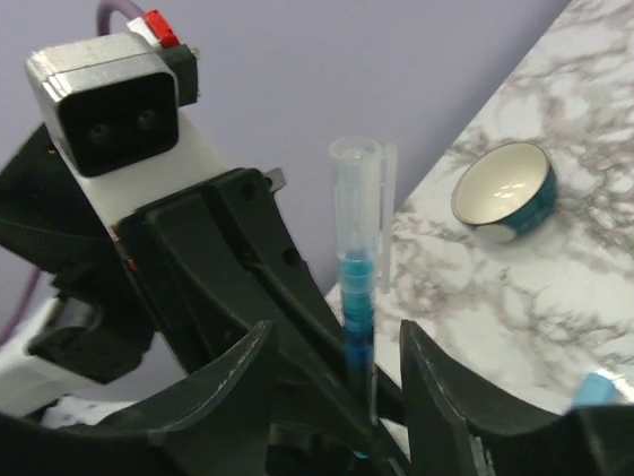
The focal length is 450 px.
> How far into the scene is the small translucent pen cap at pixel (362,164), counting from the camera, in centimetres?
9.4
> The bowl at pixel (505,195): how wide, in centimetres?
10.6
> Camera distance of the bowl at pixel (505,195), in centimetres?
51.6
